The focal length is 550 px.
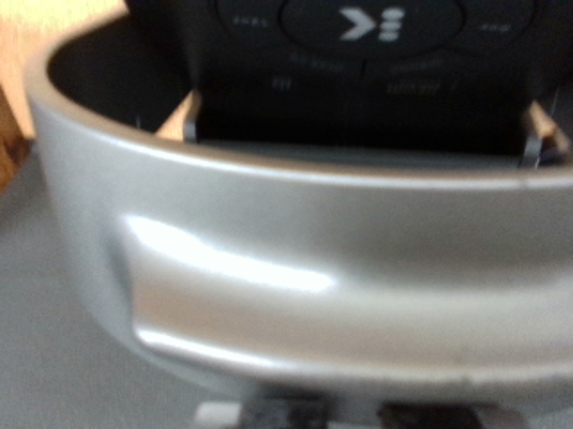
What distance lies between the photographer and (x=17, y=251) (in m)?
0.47

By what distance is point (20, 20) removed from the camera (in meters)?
0.50

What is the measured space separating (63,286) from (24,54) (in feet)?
0.79

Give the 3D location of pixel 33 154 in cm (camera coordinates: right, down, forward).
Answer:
(-28.5, -6.4, 59.9)

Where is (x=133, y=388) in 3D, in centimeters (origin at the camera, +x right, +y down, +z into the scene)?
(-11.0, 11.9, 37.4)

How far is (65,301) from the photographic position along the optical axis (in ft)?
1.40

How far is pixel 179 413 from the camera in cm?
36.2

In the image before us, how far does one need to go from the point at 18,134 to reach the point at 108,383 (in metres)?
0.33

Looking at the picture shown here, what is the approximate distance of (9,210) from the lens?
0.52 metres

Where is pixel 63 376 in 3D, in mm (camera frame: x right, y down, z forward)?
(-159, 112, 377)

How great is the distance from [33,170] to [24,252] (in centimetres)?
13.5

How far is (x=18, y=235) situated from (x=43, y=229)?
0.02m

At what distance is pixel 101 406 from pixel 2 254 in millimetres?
189

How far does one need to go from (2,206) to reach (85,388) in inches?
9.67

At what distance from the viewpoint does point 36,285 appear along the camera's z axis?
1.442 ft

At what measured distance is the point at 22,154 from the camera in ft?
1.93

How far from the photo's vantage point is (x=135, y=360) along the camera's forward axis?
1.279 feet

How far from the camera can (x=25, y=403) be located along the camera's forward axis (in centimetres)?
36.2
